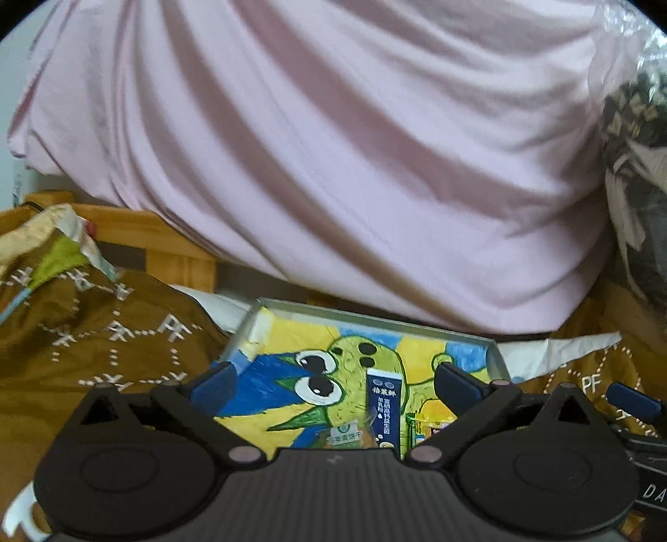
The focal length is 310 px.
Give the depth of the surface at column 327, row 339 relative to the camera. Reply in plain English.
41.3 centimeters.
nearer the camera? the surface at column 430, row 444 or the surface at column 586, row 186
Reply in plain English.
That would be the surface at column 430, row 444.
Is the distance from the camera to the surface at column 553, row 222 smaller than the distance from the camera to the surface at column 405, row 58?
No
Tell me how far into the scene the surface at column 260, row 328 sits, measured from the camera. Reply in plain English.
Its depth is about 40.3 centimeters.
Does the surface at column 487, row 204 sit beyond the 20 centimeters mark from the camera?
Yes
